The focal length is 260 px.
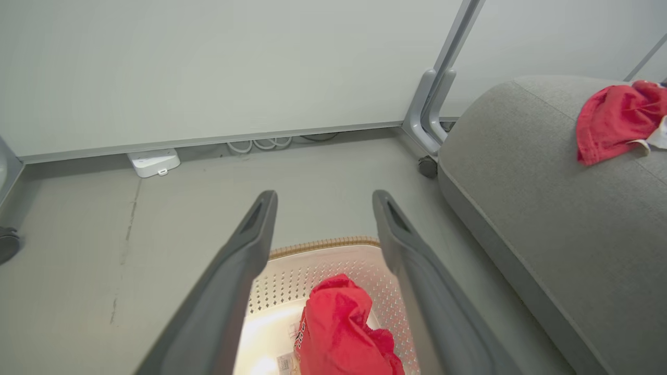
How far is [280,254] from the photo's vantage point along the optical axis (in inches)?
13.41

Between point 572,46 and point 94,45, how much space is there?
1296mm

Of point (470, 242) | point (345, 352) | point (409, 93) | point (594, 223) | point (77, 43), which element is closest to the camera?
point (345, 352)

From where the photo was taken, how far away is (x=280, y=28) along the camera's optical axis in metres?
0.481

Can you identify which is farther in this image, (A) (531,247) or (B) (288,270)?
(A) (531,247)

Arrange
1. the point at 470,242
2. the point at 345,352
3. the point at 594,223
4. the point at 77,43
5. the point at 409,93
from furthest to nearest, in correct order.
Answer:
1. the point at 409,93
2. the point at 470,242
3. the point at 77,43
4. the point at 594,223
5. the point at 345,352

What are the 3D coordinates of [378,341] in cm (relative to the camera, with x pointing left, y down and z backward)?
(-6.6, 23.2, -35.9)

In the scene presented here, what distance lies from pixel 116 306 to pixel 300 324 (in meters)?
0.296

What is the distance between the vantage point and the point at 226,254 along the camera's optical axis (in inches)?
2.89

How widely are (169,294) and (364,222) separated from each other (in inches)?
15.72

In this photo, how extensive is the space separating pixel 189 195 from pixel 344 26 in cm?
49.5

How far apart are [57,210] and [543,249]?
89.3cm

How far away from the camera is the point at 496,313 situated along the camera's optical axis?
19.17 inches

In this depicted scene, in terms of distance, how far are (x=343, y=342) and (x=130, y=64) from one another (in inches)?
21.89

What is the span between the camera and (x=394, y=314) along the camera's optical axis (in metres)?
0.385

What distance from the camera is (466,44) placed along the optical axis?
2.206 ft

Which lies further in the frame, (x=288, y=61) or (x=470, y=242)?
(x=470, y=242)

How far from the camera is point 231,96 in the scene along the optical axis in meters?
0.542

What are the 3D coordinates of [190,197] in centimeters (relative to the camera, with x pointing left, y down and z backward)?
(31.3, 4.0, -56.4)

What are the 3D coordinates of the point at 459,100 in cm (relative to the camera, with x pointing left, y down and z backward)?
(-41.9, -25.8, -83.0)

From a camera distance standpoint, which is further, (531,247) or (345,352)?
(531,247)

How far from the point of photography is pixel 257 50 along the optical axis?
0.495 m

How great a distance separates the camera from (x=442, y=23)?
23.46 inches
